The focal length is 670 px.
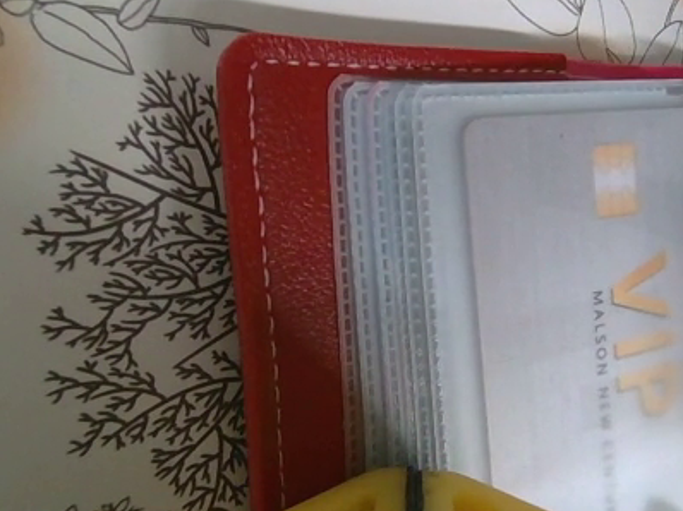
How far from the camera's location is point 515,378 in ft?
0.313

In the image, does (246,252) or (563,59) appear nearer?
(246,252)

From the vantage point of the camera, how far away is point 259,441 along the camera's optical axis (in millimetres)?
88

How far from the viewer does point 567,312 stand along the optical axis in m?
0.099

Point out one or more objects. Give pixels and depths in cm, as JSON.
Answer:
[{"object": "red card holder", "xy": [289, 278], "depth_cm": 8.9}, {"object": "whitish credit card", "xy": [601, 312], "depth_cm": 10.1}]

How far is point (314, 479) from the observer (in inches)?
3.61

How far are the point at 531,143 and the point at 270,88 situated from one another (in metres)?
0.038

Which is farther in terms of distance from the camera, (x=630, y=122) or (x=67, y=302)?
(x=630, y=122)

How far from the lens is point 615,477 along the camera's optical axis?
0.104 m

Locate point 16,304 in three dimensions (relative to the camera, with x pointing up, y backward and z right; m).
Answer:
(-0.006, -0.080, -0.037)

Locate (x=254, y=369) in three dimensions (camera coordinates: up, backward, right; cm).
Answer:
(-1.5, -8.8, -1.1)

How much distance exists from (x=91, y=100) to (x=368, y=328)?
0.045m

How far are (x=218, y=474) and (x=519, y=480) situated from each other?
0.143ft

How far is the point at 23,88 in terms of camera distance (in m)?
0.080

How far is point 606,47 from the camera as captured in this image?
120 mm

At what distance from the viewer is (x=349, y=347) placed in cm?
9.3

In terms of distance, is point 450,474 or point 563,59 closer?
point 450,474
